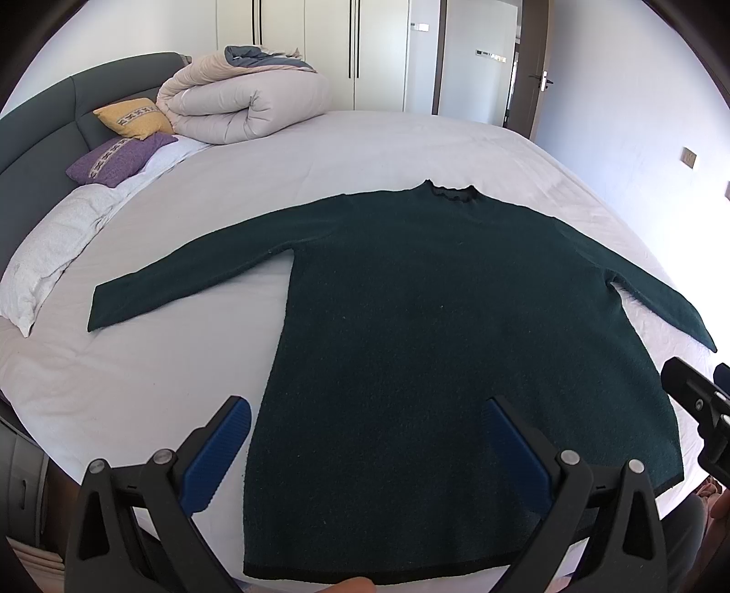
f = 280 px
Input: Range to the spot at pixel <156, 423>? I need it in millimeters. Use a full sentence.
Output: From the lens, the spot at pixel <156, 423> is about 217 millimeters away.
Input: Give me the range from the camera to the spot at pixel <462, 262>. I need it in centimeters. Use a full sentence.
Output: From the lens, the spot at pixel <462, 262> is about 38.4 centimeters away.
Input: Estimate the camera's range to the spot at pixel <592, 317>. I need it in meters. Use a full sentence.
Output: The spot at pixel <592, 317> sits 0.305 meters from the camera.
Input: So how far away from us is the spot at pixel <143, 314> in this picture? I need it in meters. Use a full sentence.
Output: Looking through the camera, the spot at pixel <143, 314> is about 0.321 meters away.
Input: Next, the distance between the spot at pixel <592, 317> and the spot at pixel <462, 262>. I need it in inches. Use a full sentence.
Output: The direct distance between the spot at pixel <592, 317> and the spot at pixel <462, 262> works out to 8.6 inches.
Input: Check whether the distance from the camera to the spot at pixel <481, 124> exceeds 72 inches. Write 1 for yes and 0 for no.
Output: 0
